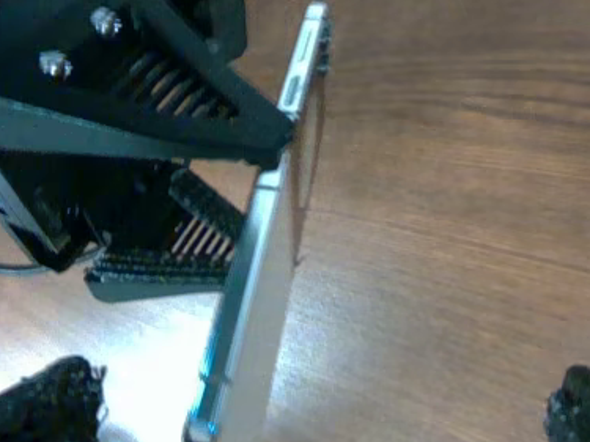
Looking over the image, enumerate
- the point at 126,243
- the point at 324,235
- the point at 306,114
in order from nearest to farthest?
the point at 306,114
the point at 126,243
the point at 324,235

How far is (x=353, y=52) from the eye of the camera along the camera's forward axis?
13.11 inches

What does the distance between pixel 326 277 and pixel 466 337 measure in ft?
0.32

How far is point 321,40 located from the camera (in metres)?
0.18

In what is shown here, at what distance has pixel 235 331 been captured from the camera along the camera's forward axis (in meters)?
0.11

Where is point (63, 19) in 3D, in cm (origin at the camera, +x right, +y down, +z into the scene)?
(-6.2, -5.5, 14.0)

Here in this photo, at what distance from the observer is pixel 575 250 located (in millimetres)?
244

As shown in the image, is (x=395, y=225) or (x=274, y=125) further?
(x=395, y=225)

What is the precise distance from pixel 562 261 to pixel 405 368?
0.11 meters

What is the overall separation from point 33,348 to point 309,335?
0.36 metres

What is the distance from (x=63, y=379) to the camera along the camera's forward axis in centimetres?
8.7

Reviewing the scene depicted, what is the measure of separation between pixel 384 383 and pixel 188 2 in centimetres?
23.1

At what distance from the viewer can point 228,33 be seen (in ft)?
0.76

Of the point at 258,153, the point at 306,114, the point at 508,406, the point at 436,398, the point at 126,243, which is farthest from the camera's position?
the point at 436,398

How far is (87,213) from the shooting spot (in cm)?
20.3

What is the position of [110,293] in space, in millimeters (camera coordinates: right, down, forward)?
(-72, 28, 207)

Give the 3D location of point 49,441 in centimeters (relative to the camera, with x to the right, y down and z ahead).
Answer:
(-3.8, 3.4, 8.3)

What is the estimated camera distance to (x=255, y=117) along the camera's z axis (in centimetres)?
14.2

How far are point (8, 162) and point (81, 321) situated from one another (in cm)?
39.0

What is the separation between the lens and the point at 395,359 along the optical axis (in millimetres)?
301

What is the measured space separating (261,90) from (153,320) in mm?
211

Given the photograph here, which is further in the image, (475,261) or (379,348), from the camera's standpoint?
(379,348)

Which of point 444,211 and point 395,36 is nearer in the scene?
point 444,211
